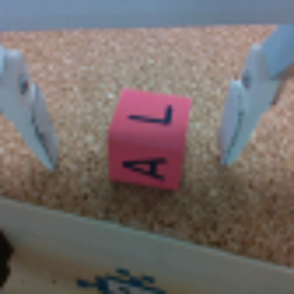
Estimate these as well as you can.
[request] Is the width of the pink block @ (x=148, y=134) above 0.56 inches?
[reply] yes
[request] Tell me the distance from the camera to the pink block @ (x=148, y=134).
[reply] 6.3 inches
